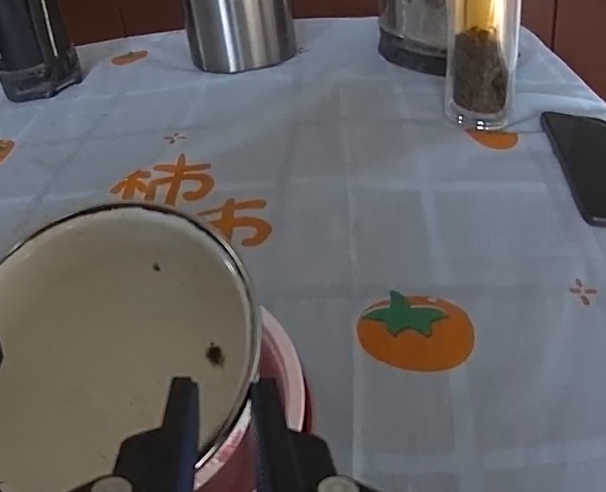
Q: The spot at pixel column 489, row 105 and the spot at pixel column 180, row 245: which of them is farther from the lens? Reply in plain English.
A: Between the spot at pixel column 180, row 245 and the spot at pixel column 489, row 105, the one that lies farther from the camera is the spot at pixel column 489, row 105.
Q: From this vantage point, how far off is the spot at pixel column 141, row 361? Give it in centimetres. Reply in plain English.
A: The camera sees the spot at pixel column 141, row 361 at a depth of 16.2 centimetres.
Q: Is the spot at pixel column 45, row 108 more distant from the camera than 80 centimetres?
A: no
Q: From the viewpoint of this shot, is the spot at pixel column 91, row 282 under 10 centimetres away?
A: no
Q: Any idea how far the spot at pixel column 91, row 282 is from the spot at pixel column 489, row 105? Give it in centimetres. Reply in plain English.
A: The spot at pixel column 91, row 282 and the spot at pixel column 489, row 105 are 37.2 centimetres apart.
Q: What distance separates the spot at pixel column 95, row 443 from the camera? Give it in centimetres. Reply in plain English.
A: In this image, the depth of the spot at pixel column 95, row 443 is roughly 14.1 centimetres.
Q: How far from the camera would you say the spot at pixel column 199, row 365 is? Give it in centimetres. Reply in plain English.
A: In camera coordinates, the spot at pixel column 199, row 365 has a depth of 15.4 centimetres.
